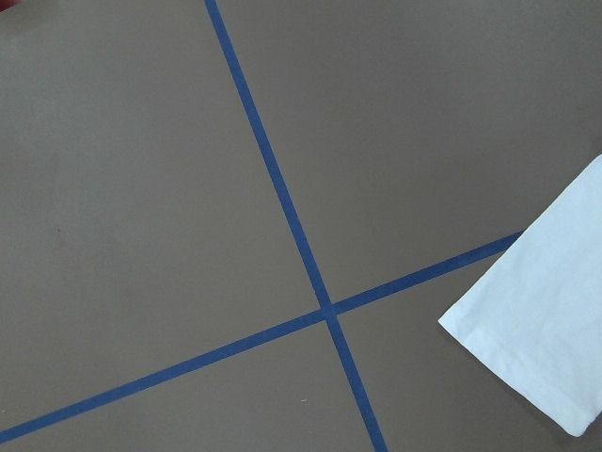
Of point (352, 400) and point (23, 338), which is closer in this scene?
point (352, 400)

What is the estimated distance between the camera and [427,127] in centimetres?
37.6

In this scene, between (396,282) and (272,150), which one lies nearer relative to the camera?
(396,282)

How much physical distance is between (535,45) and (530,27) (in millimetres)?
17

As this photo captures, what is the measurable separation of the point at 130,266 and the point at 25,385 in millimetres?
145

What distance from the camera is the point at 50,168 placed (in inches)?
16.48

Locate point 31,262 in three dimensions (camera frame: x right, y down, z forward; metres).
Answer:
(-0.253, 0.032, 0.410)

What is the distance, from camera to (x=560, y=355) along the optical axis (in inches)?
13.38

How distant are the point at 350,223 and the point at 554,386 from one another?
0.203 m

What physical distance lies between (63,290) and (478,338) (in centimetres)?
36.5

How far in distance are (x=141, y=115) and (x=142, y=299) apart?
0.172 m

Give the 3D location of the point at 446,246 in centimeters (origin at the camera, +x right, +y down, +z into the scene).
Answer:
(12.0, 1.5, 36.3)

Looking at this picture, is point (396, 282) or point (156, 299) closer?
point (396, 282)

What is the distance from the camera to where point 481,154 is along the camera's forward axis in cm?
36.8

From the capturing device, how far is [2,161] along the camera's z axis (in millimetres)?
426

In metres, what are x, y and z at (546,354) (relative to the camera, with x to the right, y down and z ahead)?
(0.192, 0.098, 0.341)

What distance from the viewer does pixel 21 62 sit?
436 millimetres

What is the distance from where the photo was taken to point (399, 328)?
14.18 inches

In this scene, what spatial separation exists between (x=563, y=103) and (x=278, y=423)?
1.172 ft

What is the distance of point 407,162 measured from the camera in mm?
375

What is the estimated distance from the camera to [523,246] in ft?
1.161
